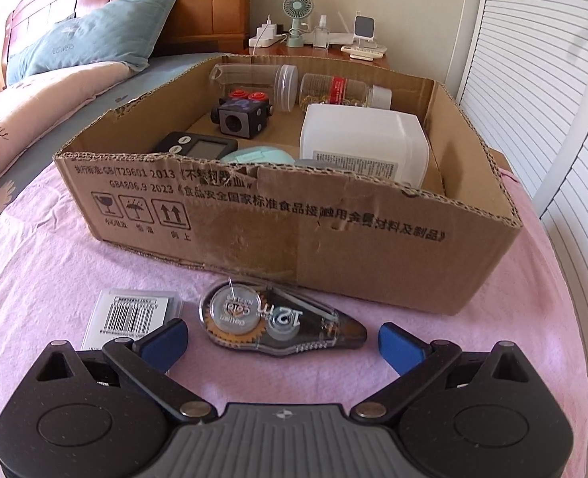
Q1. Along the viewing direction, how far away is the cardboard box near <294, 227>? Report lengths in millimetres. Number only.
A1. 129

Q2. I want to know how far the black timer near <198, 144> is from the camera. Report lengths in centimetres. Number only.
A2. 22.4

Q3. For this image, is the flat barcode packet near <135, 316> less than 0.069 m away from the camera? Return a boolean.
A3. false

